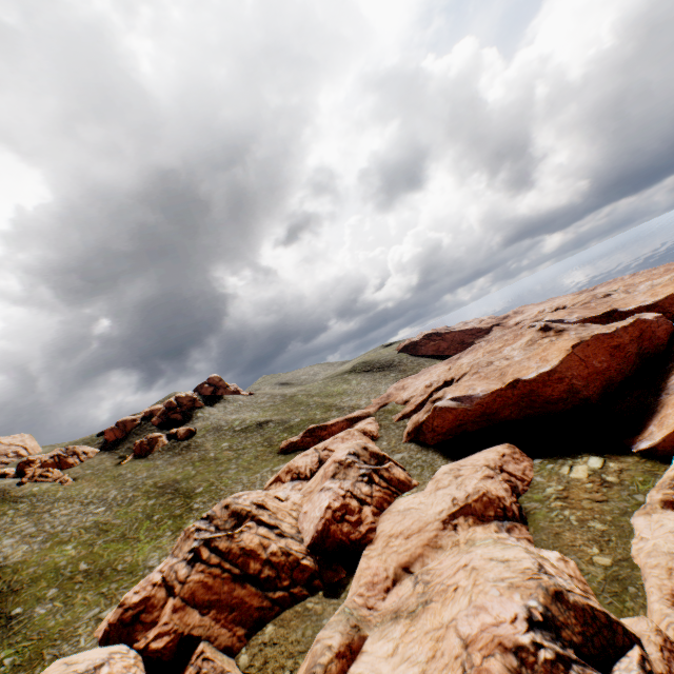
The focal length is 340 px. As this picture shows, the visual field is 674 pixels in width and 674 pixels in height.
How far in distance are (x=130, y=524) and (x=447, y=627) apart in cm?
4385

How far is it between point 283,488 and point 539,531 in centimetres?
2906

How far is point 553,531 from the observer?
28.6 meters

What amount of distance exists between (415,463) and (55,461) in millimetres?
69612

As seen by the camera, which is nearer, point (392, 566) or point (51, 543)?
point (392, 566)

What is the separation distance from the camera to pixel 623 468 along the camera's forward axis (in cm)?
3372

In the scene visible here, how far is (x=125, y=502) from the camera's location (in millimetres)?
51344

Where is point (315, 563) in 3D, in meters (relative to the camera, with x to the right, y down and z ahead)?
(-1.96, 20.62, 30.62)

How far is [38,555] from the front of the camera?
132 feet

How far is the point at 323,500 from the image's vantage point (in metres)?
34.6

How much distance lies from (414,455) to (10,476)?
74.5 meters

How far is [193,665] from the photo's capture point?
2394 cm

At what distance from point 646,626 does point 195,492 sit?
164 feet

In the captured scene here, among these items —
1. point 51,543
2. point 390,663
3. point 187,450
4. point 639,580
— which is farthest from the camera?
point 187,450

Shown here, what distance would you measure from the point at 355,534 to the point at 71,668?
858 inches

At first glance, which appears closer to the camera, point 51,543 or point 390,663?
point 390,663

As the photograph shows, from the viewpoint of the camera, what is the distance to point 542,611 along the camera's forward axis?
17.1 m

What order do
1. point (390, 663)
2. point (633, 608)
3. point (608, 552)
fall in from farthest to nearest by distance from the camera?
point (608, 552) → point (633, 608) → point (390, 663)

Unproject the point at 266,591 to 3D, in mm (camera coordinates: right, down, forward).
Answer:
(-5916, 21485, 28469)

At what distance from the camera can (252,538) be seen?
103 feet

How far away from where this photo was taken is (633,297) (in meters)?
66.6

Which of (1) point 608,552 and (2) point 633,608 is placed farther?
(1) point 608,552

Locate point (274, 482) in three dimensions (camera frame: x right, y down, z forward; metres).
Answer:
(-8.70, 20.25, 46.78)
